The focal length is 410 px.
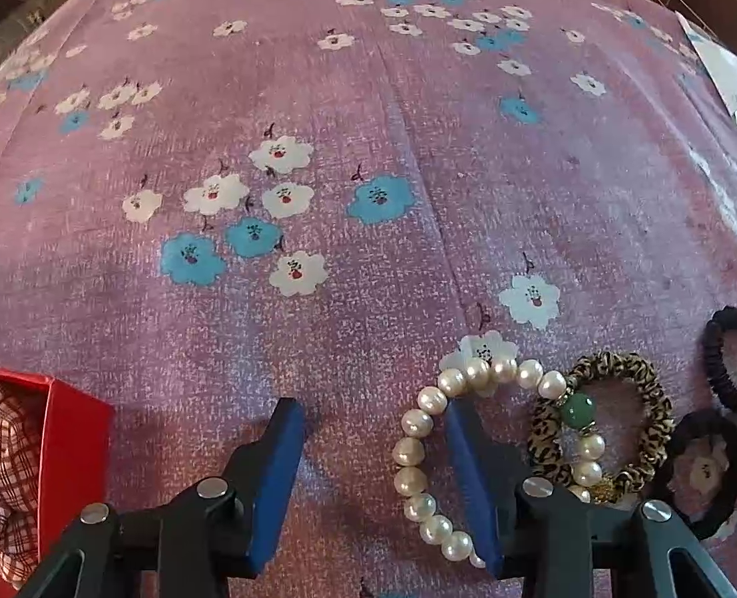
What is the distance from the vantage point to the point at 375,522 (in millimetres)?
112

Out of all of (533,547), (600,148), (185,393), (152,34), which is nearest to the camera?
(533,547)

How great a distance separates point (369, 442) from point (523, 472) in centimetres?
5.4

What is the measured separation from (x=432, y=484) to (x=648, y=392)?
0.088 metres

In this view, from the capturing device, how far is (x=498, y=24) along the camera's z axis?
239 millimetres

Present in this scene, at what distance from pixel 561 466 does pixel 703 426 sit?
78 millimetres

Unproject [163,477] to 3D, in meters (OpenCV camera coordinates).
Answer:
(-0.067, 0.058, 0.112)

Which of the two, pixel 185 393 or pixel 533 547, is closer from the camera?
pixel 533 547

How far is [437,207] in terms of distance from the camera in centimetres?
16.2

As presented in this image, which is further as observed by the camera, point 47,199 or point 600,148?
point 600,148

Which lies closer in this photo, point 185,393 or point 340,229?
point 185,393

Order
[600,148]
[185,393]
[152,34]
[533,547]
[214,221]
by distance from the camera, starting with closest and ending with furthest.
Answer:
1. [533,547]
2. [185,393]
3. [214,221]
4. [600,148]
5. [152,34]

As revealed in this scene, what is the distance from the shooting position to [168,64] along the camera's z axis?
0.676 feet

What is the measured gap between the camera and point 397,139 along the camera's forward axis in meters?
0.178

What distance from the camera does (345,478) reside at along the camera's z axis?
0.384ft

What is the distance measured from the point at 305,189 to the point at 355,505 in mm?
120

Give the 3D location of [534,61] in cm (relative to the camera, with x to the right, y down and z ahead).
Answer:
(10.8, -15.6, 22.0)

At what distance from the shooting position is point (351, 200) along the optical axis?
16.1 centimetres

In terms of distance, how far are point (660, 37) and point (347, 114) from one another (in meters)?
0.378

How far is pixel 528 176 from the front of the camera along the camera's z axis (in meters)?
0.173

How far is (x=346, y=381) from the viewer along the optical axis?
0.428ft

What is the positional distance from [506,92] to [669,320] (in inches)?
5.82

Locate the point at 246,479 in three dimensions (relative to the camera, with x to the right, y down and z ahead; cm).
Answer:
(-2.6, 3.9, 7.9)
